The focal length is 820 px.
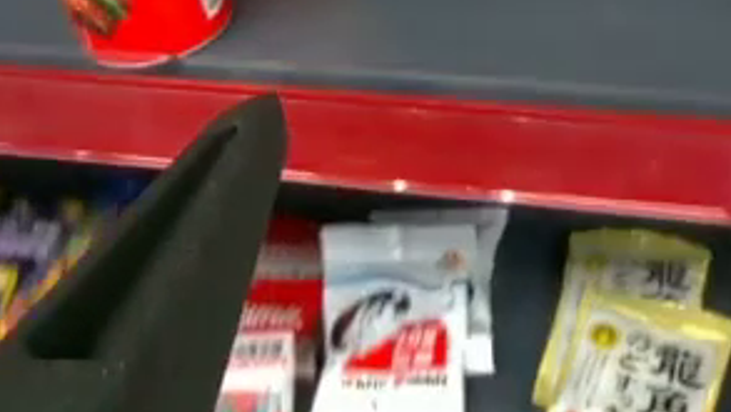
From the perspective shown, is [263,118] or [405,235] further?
[405,235]

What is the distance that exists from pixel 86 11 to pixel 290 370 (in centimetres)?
43.5

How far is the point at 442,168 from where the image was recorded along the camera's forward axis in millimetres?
326

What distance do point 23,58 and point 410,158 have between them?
185 millimetres

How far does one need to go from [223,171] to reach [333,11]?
285 millimetres

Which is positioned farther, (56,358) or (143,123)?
(143,123)

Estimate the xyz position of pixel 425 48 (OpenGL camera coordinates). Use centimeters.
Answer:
(2.6, 6.6, -35.0)

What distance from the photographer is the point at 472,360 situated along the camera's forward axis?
705 mm

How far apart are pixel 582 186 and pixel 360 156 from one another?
8.9 centimetres

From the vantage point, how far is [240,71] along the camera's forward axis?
0.359m

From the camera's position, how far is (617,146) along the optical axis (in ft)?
0.974

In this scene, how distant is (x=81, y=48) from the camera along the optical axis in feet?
1.292

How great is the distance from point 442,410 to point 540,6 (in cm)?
40.9

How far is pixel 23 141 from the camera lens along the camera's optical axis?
0.398 meters

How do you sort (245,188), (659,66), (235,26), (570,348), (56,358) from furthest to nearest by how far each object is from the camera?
(570,348) > (235,26) > (659,66) > (245,188) > (56,358)

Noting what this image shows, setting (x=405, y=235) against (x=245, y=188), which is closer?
(x=245, y=188)

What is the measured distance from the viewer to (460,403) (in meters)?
0.681

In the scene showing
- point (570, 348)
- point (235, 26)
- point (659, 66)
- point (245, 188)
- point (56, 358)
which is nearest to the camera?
point (56, 358)

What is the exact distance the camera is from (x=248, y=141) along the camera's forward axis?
0.119 meters

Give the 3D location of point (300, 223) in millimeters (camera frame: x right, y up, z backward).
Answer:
(-60, -18, -877)

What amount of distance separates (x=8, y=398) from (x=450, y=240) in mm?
687

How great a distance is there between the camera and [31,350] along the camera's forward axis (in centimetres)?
8.9

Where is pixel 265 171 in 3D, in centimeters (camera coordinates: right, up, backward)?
(-1.4, 0.5, -12.5)
